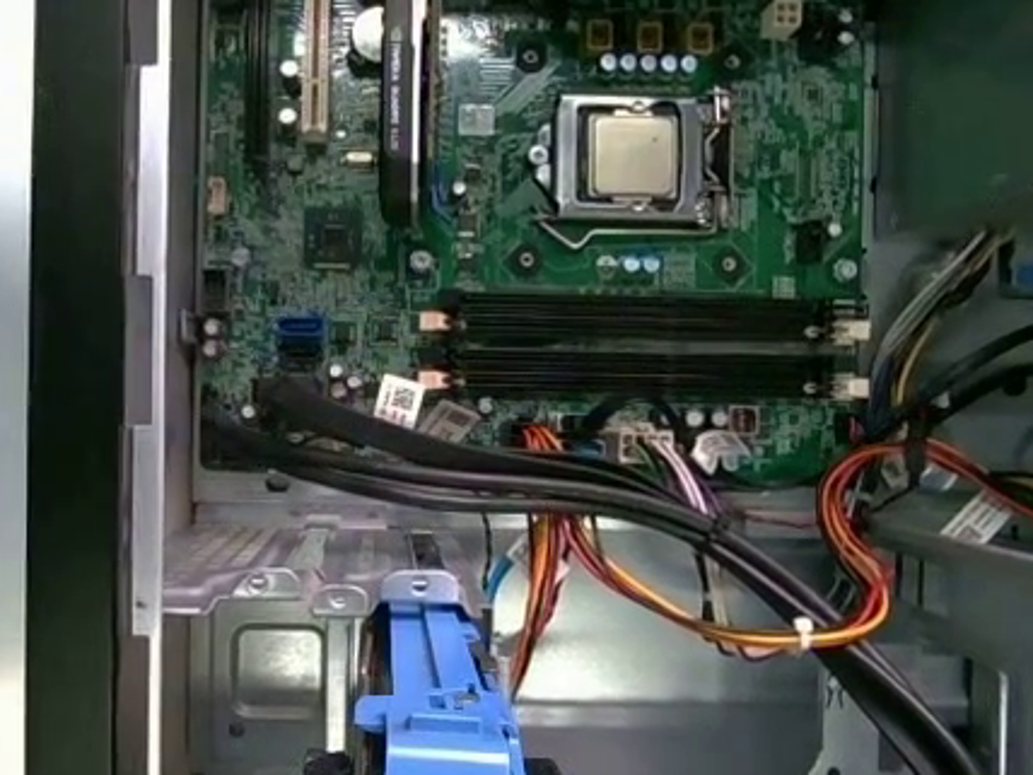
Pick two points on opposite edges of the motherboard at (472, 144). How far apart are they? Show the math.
Real size ≈ 24.6 cm
Endpoints: (202, 136), (868, 156)
Size in the image = √((868 − 202)² + (156 − 136)²) = 666 px
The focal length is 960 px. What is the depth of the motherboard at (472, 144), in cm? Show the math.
Depth = focal length × real size / size in the image = 960 × 24.6 / 666 = 35.5 cm
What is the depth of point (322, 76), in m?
0.341
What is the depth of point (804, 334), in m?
0.345
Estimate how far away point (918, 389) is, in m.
0.341
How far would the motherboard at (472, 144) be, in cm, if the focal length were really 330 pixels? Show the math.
Depth = focal length × real size / size in the image = 330 × 24.6 / 666 = 12.2 cm
